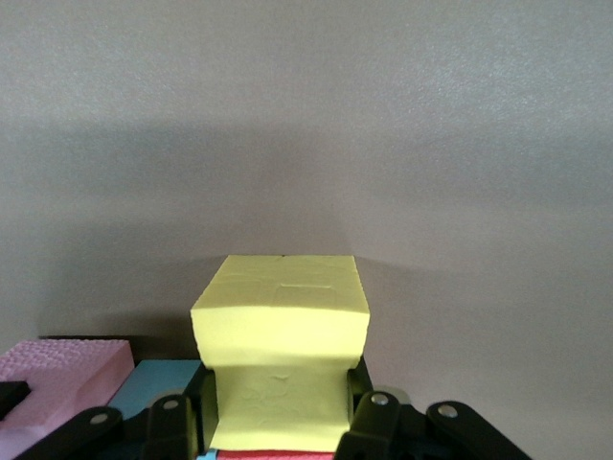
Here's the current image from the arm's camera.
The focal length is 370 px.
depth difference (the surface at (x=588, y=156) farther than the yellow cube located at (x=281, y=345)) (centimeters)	3.7
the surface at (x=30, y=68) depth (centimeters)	16.4
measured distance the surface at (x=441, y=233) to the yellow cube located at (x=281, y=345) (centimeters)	9.6
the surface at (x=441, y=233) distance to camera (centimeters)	17.8
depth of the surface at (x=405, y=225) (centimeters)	17.7
